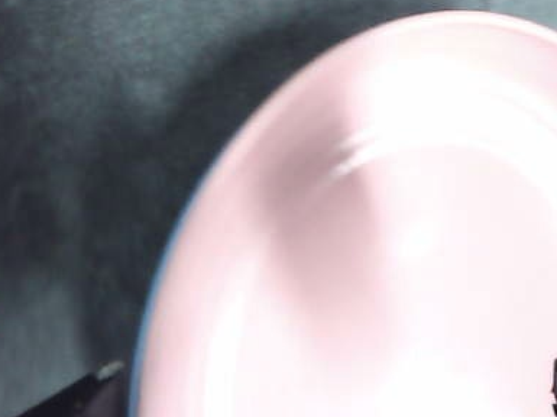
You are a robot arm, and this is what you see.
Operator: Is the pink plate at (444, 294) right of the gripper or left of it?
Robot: right
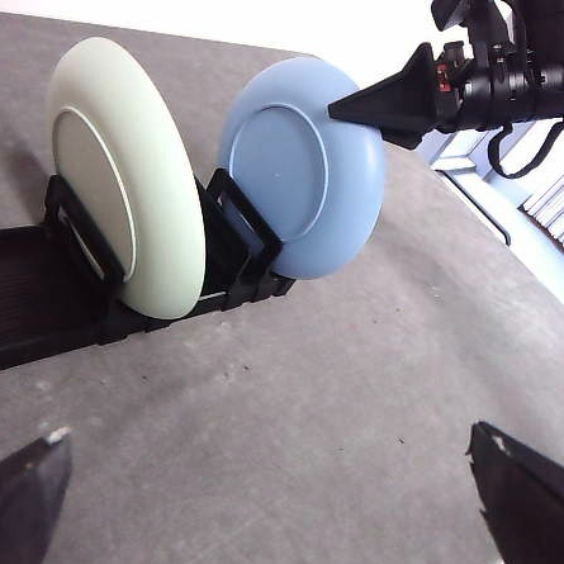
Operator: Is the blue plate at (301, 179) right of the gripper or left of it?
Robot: right
